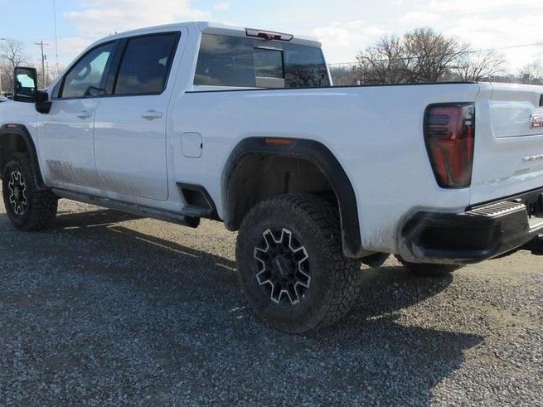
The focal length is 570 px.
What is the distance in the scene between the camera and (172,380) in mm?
3206

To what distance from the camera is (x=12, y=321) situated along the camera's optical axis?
4.03m

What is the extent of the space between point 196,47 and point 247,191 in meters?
1.33

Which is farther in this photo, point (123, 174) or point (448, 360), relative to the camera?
point (123, 174)

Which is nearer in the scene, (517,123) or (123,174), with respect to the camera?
(517,123)

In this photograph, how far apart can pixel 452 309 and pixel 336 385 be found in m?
1.51

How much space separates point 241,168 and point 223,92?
1.90ft

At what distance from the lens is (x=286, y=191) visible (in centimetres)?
426

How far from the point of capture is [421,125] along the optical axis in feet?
9.66

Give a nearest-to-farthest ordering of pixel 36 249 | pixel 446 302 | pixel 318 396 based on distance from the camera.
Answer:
pixel 318 396
pixel 446 302
pixel 36 249

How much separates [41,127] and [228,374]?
401 cm

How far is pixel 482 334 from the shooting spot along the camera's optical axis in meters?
3.82

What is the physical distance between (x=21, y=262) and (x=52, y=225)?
59.8 inches

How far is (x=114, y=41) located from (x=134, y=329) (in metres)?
2.85

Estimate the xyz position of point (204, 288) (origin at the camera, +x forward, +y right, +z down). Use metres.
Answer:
(4.73, -0.55, 0.70)

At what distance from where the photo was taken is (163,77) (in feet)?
15.5

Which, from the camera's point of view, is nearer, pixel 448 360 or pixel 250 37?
pixel 448 360

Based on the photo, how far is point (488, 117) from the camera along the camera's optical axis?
9.79 ft

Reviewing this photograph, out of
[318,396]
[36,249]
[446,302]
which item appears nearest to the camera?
[318,396]

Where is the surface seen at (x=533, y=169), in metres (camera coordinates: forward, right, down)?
(3.54, 1.65, -0.21)

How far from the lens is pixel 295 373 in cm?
329

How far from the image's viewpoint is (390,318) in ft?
13.4

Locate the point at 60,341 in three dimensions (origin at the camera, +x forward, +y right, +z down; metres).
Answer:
(3.70, -1.35, 0.88)
